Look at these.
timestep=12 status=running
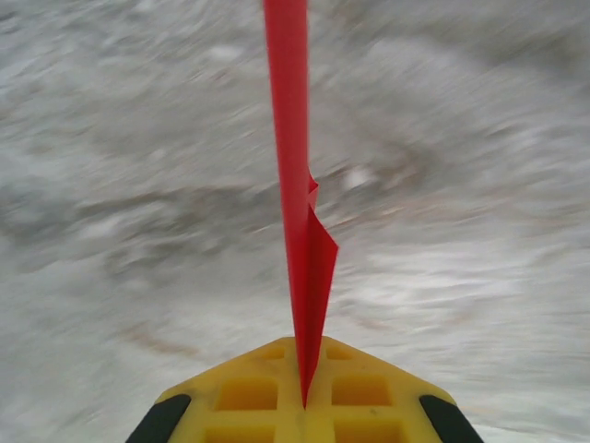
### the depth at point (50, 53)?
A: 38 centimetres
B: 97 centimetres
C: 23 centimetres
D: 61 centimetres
A

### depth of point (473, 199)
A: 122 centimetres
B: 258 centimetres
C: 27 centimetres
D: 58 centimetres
C

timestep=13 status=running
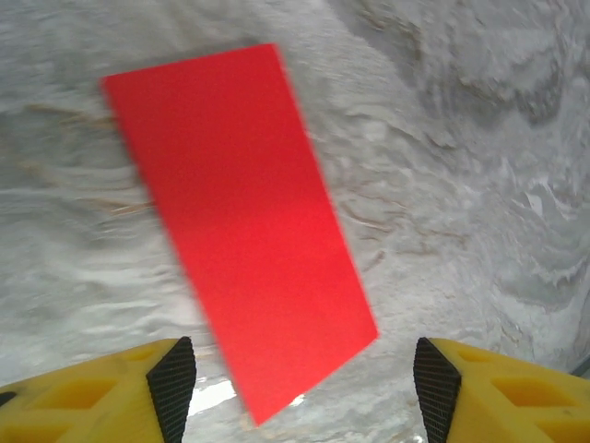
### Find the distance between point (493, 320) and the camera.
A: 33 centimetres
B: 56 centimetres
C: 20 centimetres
A

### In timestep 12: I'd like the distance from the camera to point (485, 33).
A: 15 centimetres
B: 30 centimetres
B

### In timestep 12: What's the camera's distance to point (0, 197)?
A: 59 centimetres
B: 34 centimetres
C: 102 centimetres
B

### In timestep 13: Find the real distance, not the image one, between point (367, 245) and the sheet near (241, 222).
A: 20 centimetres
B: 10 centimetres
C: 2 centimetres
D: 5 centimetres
B

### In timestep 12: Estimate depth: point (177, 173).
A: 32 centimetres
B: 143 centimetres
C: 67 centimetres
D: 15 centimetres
A

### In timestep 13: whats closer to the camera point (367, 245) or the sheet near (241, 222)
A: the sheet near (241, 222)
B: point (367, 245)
A

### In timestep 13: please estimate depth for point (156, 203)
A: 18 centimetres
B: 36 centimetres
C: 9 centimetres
A

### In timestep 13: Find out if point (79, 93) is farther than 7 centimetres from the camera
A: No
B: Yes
B

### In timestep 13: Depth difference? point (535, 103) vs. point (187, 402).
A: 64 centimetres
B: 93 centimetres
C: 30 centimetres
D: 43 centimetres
C

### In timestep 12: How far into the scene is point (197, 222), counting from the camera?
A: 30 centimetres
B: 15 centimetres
A

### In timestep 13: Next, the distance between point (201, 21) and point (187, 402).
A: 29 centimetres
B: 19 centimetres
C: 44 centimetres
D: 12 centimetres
B

